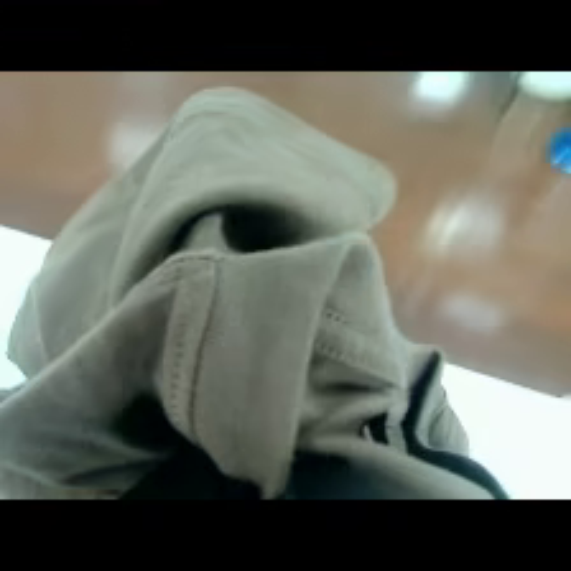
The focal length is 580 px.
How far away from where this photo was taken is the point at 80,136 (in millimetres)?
649

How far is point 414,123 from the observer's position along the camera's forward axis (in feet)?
2.239

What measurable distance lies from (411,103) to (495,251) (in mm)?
199

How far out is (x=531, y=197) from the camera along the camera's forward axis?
0.672 m

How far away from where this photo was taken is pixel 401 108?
26.90 inches

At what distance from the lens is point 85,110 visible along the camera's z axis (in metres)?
0.652

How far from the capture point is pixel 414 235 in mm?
684

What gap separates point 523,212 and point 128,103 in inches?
18.44

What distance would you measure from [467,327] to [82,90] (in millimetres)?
525

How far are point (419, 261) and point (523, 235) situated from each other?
0.121m

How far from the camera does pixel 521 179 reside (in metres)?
0.671

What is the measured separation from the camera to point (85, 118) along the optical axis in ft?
2.136

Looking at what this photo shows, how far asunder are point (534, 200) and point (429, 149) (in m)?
0.132

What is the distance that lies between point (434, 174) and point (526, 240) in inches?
5.18

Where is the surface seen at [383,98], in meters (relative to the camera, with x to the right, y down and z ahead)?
(0.159, -0.256, 0.683)

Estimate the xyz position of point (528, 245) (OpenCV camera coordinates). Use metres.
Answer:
(0.327, -0.083, 0.681)

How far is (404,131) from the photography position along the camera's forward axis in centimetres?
68.3

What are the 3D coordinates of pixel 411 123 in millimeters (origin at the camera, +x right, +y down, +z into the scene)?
(191, -226, 683)
